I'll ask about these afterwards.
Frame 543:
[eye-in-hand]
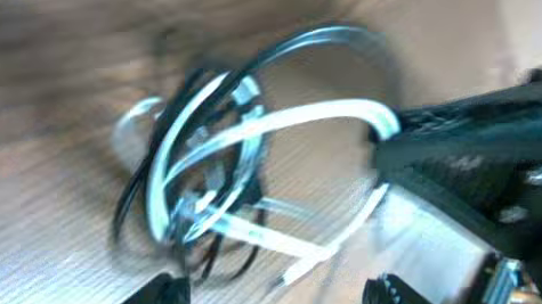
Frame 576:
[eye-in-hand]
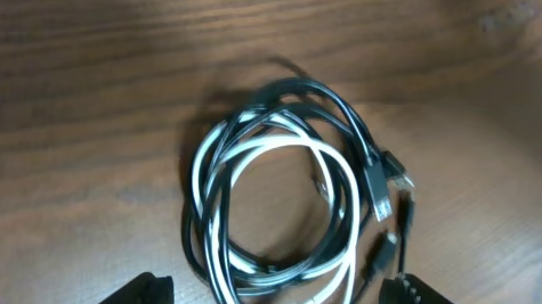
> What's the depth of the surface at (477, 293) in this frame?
285mm
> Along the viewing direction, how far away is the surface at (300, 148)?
229mm
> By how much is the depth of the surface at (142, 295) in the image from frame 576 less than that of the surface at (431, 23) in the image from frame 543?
424mm
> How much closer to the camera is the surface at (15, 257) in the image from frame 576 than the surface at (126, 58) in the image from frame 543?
71mm
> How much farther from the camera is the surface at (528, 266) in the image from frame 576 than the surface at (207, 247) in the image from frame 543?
62mm
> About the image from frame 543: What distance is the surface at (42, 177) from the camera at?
198mm
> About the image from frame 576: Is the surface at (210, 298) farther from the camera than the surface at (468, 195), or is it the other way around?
the surface at (468, 195)
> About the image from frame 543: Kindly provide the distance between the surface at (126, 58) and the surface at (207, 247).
134mm
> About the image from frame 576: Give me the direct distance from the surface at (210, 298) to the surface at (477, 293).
217mm
